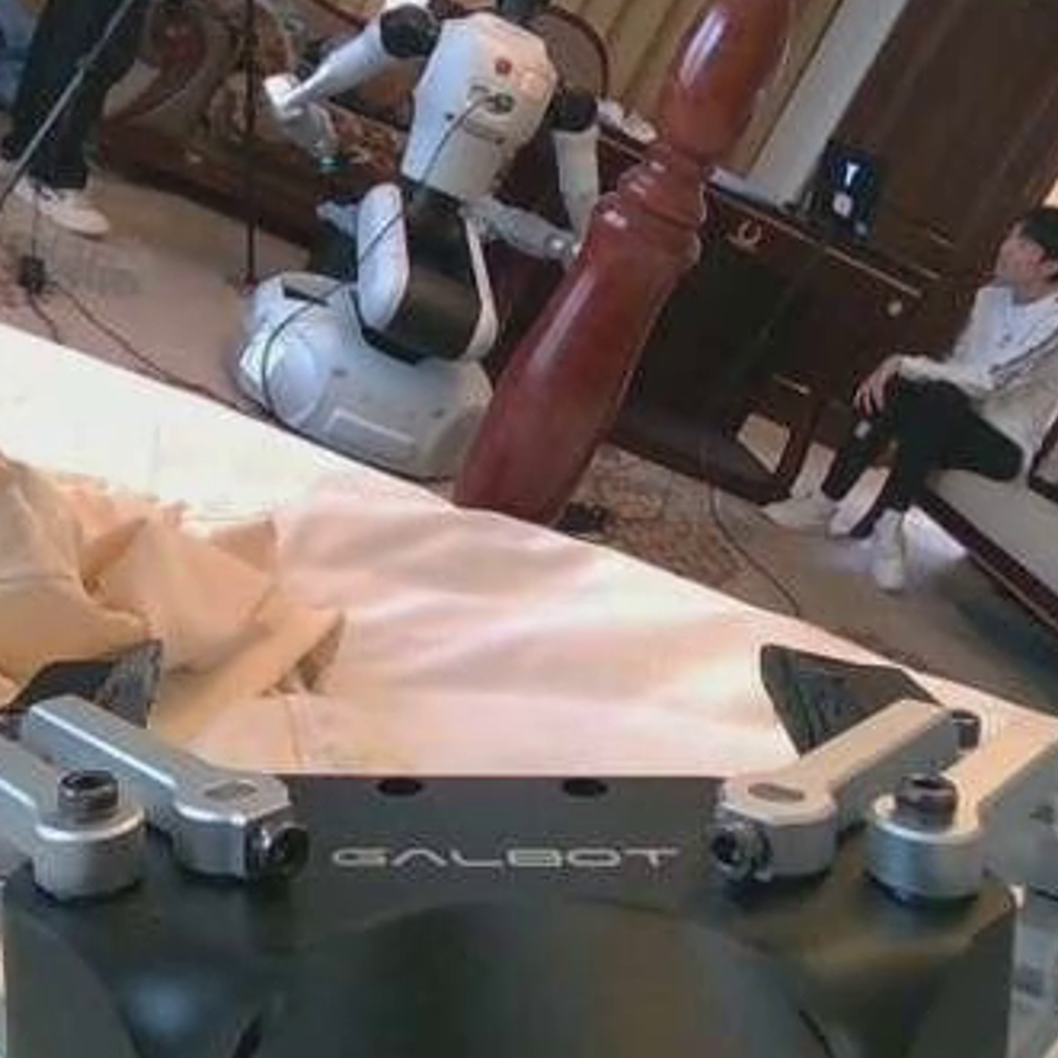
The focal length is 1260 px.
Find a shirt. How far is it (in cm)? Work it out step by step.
Location: (1014, 353)
Endpoints: (973, 398), (1049, 291)
Apparent span = √((1049 - 973)² + (398 - 291)²) = 131 px
True span ≈ 40.4 cm
Distance from the camera = focal length × true span / apparent span = 1260 × 40.4 / 131 = 388.6 cm
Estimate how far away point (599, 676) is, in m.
0.70
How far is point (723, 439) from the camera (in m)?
3.90
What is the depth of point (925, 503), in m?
3.76
